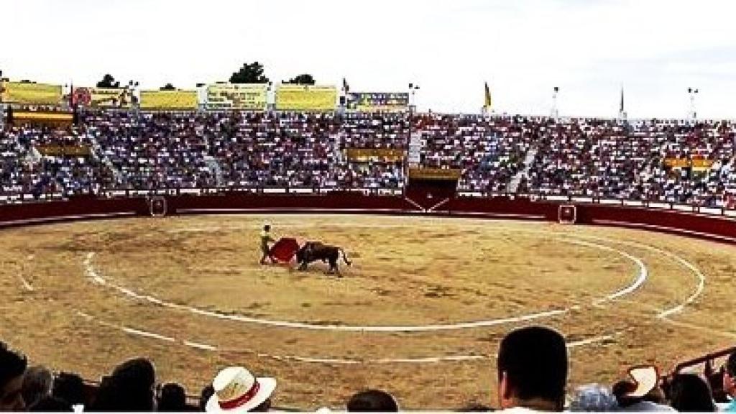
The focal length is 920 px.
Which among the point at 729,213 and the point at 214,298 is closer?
the point at 214,298

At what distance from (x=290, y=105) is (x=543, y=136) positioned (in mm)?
13834

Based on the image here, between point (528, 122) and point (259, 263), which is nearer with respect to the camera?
point (259, 263)

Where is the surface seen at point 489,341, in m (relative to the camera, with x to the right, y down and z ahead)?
(2.15, 2.38, 16.39)

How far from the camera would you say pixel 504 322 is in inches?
704

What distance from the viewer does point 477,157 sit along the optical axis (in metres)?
47.3

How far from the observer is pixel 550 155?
46.7m

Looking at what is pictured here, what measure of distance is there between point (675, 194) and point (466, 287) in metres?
21.9

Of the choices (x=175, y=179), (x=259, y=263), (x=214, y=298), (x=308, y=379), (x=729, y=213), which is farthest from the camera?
(x=175, y=179)

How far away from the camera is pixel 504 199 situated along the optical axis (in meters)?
40.0

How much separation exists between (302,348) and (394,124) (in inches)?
1427

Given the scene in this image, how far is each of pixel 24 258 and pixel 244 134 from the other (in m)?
24.1

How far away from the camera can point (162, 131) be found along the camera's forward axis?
47906 millimetres

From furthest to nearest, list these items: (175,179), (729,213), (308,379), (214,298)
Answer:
1. (175,179)
2. (729,213)
3. (214,298)
4. (308,379)

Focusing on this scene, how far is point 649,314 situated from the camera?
747 inches

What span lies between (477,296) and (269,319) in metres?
5.11

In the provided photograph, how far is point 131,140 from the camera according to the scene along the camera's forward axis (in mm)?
46281

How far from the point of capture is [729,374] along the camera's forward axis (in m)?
4.79

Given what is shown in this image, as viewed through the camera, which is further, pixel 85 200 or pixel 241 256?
pixel 85 200

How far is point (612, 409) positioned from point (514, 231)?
30.1m

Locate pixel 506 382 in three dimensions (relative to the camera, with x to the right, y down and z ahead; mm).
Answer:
(440, 559, 2939)

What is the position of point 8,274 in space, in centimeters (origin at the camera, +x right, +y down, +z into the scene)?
(-891, 167, 2291)

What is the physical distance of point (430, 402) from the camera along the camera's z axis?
496 inches
